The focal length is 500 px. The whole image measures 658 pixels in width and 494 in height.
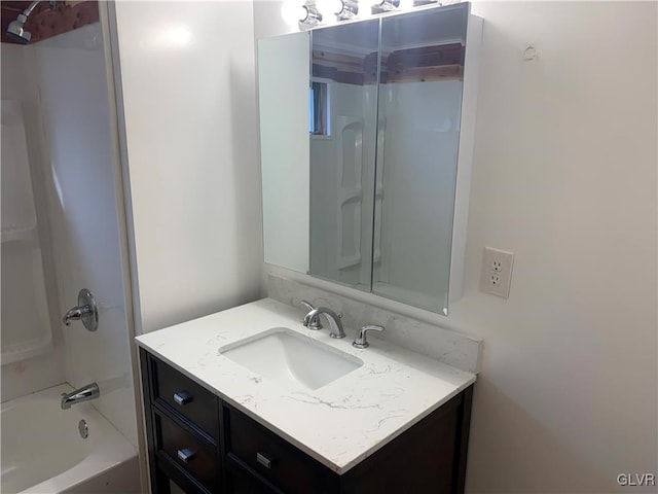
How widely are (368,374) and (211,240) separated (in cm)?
75

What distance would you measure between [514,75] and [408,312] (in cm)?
68

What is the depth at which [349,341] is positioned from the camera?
1479 mm

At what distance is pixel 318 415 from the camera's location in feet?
3.62

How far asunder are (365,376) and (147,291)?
2.46ft

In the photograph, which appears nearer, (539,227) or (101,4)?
(539,227)

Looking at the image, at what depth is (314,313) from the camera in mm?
1511

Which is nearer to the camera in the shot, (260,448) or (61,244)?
(260,448)

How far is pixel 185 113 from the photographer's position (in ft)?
5.08

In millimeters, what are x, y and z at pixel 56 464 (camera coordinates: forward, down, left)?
(2061, 902, 1133)

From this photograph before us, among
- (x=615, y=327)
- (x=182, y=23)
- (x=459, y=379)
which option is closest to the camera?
(x=615, y=327)

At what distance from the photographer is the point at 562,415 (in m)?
1.17

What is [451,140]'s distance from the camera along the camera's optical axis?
47.4 inches

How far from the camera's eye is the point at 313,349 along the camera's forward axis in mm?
1504

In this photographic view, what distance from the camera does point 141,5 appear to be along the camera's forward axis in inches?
54.9

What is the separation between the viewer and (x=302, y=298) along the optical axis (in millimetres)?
1727

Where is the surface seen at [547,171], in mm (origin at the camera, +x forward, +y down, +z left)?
(1098, -167, -483)

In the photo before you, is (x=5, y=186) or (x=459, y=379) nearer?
(x=459, y=379)

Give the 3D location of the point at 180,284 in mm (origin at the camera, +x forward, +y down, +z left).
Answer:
(1651, 125, 494)

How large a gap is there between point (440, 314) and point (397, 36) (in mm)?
721

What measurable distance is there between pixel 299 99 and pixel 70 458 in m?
1.70

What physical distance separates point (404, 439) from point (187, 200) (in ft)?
3.25

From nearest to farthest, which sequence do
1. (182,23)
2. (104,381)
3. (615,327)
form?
(615,327)
(182,23)
(104,381)
